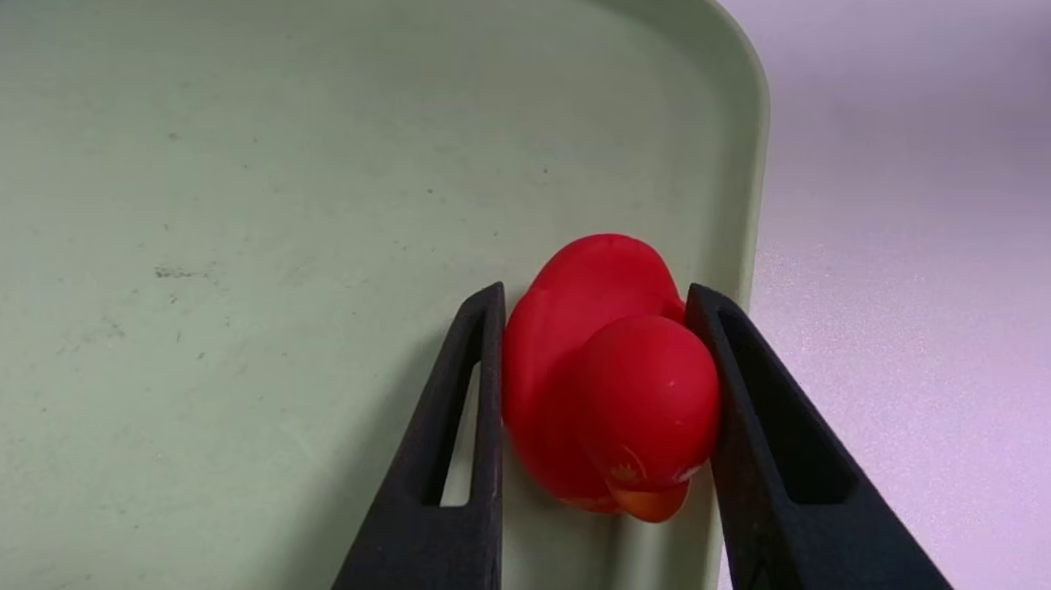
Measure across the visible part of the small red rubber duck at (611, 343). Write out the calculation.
Physical size ≈ 5.1 cm
Edge pixels: (611, 234), (611, 512)
Apparent size = 512 - 234 = 278 px
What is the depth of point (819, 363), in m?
0.155
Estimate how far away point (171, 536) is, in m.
0.113
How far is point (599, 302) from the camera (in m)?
0.115
